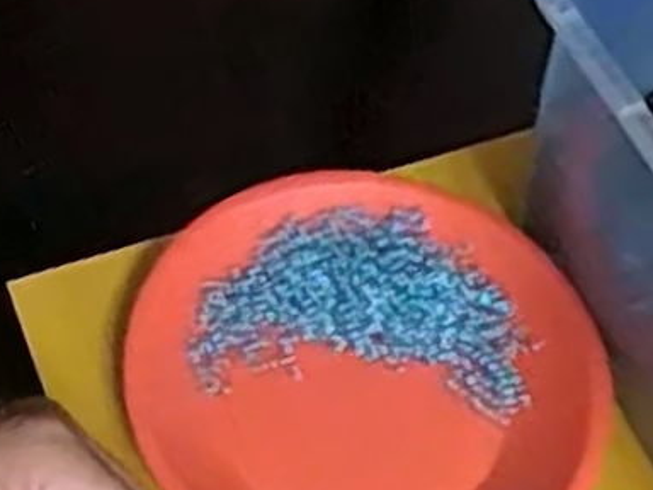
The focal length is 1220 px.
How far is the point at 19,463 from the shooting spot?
0.382m

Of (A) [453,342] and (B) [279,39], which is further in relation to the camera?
(B) [279,39]

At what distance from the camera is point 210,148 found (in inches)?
32.21

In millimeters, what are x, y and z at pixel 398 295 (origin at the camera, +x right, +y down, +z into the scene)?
(31, 23, 556)

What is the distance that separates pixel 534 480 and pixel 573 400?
3.9 centimetres

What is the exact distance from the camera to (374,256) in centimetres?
56.3

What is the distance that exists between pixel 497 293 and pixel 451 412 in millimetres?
58

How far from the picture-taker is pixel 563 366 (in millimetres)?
542

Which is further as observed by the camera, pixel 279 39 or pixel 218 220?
pixel 279 39

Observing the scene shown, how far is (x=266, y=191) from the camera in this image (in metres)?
0.566

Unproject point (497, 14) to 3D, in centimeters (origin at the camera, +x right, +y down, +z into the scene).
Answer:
(10.1, -13.9, 79.2)

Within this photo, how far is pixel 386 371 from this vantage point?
54.7 centimetres

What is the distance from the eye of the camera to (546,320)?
55.3 centimetres

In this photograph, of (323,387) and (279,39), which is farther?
(279,39)

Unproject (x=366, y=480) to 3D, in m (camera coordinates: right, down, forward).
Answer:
(0.017, 0.099, 0.522)

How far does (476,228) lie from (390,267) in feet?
0.141

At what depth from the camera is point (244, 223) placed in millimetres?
559

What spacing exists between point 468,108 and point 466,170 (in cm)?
21.7

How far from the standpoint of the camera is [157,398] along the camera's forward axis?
510 millimetres

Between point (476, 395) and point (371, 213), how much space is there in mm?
95

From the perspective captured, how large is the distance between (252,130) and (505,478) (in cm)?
36.6
